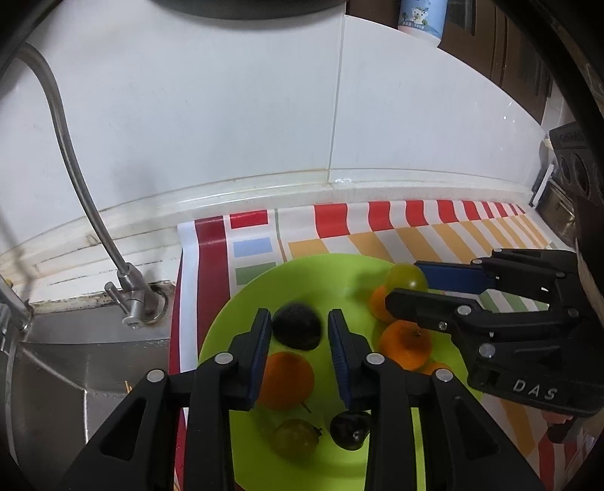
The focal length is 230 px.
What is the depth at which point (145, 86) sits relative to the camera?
131 millimetres

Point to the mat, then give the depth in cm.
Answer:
(377, 226), 28.3 cm

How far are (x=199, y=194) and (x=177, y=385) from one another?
211 millimetres

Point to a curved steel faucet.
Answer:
(76, 170)

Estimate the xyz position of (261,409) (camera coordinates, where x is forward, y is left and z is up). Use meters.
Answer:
(0.127, 0.025, -0.101)

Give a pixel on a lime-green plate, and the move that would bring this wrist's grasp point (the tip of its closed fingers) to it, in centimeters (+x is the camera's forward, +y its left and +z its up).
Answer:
[339, 272], offset (7.6, -3.7, 2.0)

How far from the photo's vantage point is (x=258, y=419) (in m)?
0.122

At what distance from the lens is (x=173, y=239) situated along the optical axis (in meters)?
0.238

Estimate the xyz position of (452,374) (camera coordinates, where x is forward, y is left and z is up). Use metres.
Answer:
(0.061, -0.054, -0.042)

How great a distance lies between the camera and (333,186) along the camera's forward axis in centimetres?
26.5

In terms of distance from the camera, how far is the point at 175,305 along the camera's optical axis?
192 millimetres

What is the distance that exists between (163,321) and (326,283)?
162 mm

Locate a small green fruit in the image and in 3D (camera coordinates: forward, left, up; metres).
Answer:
[295,436], at (0.102, 0.002, -0.102)

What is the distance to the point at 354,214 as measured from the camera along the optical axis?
277 mm

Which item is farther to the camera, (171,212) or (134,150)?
(171,212)

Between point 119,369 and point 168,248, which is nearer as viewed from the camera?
point 119,369

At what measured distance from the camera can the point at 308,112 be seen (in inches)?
7.92

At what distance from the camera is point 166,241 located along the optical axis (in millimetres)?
238

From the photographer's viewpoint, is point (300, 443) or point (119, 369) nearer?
point (300, 443)

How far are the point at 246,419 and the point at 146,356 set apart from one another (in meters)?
0.121

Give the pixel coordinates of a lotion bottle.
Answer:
(419, 19)

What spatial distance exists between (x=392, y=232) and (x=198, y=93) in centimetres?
27.0

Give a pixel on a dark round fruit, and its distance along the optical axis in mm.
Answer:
(296,332), 116 mm
